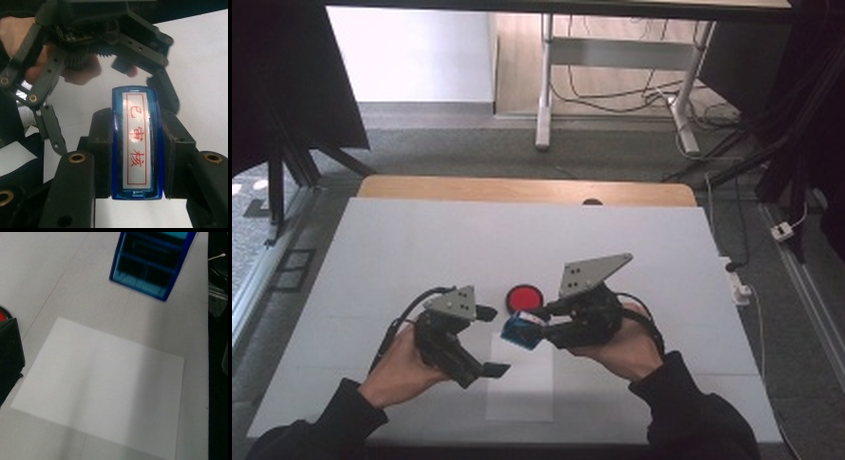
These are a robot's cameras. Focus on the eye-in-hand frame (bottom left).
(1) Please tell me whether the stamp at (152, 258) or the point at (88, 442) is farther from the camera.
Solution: the point at (88, 442)
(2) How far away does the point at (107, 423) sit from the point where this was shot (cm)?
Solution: 18 centimetres
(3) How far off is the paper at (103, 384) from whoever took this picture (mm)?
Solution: 200 millimetres
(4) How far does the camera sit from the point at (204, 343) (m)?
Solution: 0.25 metres
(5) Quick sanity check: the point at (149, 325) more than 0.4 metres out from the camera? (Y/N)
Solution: N
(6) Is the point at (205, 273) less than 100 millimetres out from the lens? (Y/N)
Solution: N
